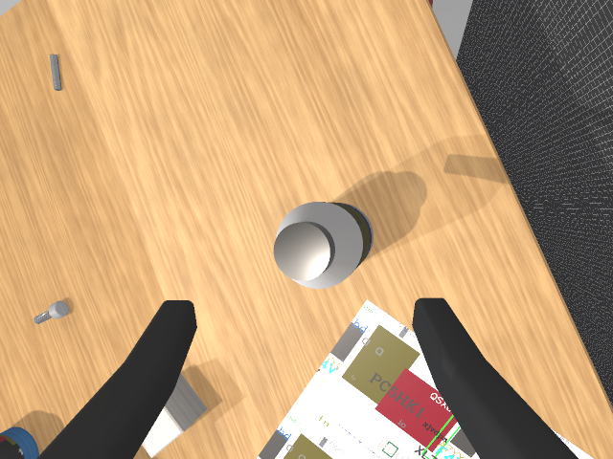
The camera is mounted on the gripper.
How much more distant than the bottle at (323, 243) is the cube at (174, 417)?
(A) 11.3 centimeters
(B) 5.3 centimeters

(A)

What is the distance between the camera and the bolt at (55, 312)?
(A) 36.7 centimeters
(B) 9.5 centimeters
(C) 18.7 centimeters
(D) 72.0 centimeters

(A)

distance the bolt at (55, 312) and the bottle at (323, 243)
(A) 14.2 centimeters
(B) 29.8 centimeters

(B)

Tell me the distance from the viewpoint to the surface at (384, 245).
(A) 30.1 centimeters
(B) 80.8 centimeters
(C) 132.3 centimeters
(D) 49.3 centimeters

(A)

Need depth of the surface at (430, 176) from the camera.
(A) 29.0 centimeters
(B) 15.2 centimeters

(A)

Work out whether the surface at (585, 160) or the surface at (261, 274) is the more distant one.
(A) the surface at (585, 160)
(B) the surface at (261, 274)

(A)

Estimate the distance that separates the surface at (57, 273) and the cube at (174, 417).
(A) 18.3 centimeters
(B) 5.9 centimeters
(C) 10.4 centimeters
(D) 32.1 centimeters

(A)

